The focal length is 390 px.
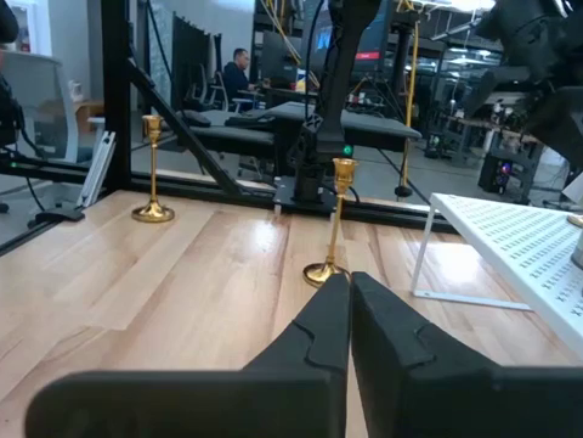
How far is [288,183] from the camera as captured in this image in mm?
853

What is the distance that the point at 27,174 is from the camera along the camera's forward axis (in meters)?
0.778

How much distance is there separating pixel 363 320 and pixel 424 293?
46.7cm

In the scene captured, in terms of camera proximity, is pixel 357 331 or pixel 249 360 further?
pixel 249 360

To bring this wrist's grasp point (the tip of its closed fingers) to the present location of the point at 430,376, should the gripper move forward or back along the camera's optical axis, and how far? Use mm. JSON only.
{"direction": "back", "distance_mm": 53}

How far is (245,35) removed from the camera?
12.700 ft

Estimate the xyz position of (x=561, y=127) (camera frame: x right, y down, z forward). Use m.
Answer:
(0.245, -0.083, 0.342)

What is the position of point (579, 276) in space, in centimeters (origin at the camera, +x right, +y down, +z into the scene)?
(21.8, 4.4, 28.5)

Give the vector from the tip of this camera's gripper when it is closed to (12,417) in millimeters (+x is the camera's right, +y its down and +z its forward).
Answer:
(-210, 119, 174)

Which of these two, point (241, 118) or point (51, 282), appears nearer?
point (51, 282)

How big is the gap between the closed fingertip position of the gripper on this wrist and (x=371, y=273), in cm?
46.4

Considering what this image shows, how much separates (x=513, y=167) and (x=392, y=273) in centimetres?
427.0

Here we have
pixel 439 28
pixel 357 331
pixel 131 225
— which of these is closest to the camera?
pixel 357 331

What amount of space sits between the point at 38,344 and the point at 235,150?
34.90 inches

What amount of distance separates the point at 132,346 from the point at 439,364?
360mm

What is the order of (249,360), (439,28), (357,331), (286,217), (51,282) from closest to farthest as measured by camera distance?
(357,331)
(249,360)
(51,282)
(286,217)
(439,28)

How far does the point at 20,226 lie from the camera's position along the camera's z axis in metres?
0.579

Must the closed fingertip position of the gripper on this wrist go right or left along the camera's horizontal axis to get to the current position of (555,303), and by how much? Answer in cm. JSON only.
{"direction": "right", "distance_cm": 15.0}

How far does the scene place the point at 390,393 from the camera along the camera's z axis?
6.7 centimetres

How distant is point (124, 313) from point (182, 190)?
394mm

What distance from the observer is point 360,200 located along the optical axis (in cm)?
86.5

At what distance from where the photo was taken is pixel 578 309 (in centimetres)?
23.3

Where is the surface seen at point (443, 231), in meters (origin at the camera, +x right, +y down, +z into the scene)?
(0.299, 0.025, 0.758)

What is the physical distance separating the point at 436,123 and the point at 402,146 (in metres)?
3.797

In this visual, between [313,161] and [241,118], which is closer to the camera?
[313,161]

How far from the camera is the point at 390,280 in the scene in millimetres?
544

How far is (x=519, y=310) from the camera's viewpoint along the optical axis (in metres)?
0.501
